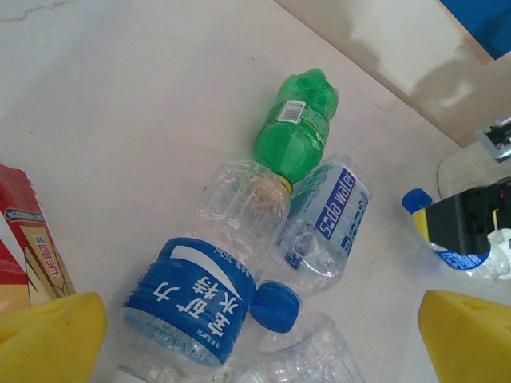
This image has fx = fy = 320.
Suppose a robot labels objects in order along a horizontal pass, and the blue-and-white label at (196,287) gets an earlier label than the blue cap at (275,305). Did it start at the right or left?
=> Left
Which of the green bottle at (290,144) or the blue-and-white label at (196,287) could the wrist camera touch with a shorter straight move?
=> The blue-and-white label
If the image were displayed upside down on a monitor, which of the blue cap at (275,305) or the green bottle at (290,144) would a viewer see further down the screen?
=> The green bottle
Would shifting the blue-and-white label at (196,287) to the left, in the camera's view, reduce its clearance from the green bottle at (290,144)?
=> No
If you crop this photo from the bottom edge upward, is the green bottle at (290,144) the last of the two to be cut away, compared with the blue-and-white label at (196,287)?
=> Yes
Switching sharp focus from the blue-and-white label at (196,287) to the green bottle at (290,144), should the focus distance move farther or nearer?
=> Farther
